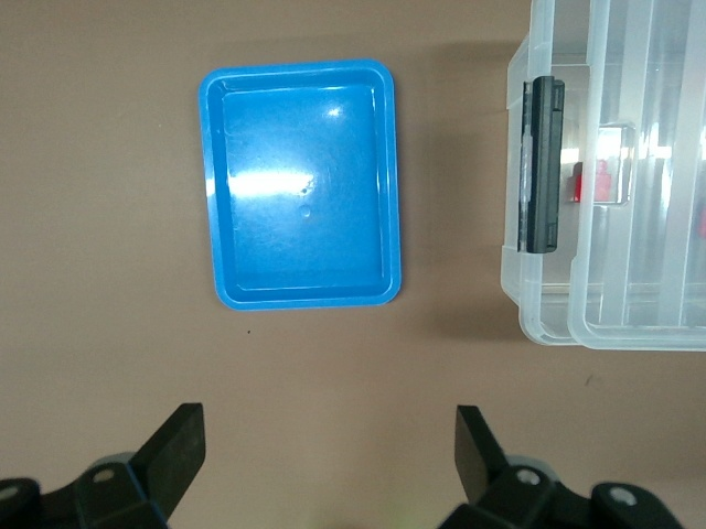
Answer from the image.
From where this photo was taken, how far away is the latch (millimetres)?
Around 441 mm.
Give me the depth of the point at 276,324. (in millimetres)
Around 645 mm.
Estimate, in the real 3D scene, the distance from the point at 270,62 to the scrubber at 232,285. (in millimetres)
Not in view.
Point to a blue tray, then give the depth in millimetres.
220,189, 607 mm
